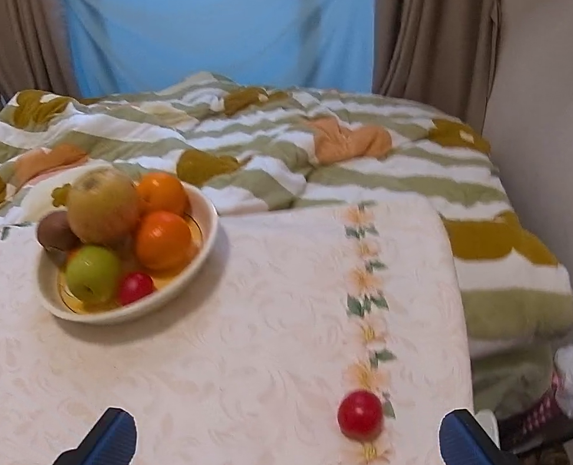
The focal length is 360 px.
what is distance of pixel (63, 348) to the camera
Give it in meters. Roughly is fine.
0.27 m
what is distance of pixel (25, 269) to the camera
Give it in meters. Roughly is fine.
0.36 m
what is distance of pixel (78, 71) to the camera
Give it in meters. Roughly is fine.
1.37 m
